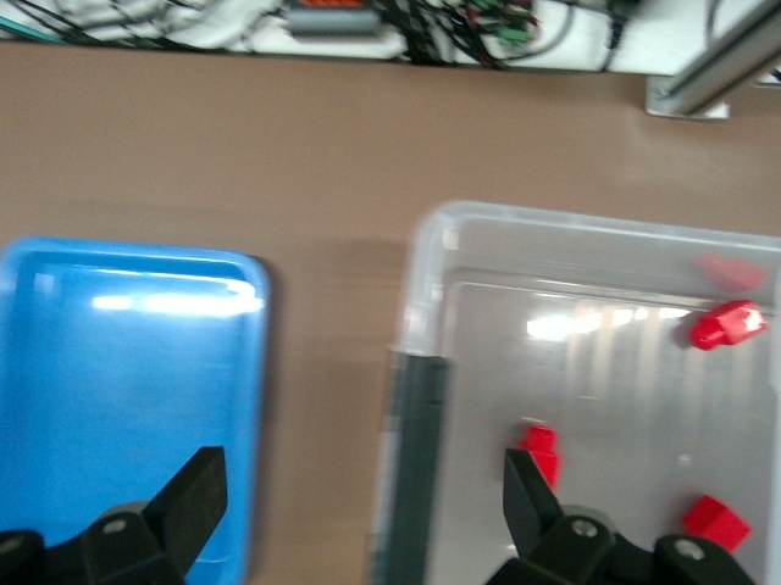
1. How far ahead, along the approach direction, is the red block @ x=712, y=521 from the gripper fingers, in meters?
0.256
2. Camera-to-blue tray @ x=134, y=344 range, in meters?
0.472
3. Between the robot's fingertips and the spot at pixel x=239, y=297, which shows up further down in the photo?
the robot's fingertips
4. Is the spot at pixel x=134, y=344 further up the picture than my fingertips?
yes
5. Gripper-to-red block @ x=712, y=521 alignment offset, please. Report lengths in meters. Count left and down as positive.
(-0.304, 0.168)
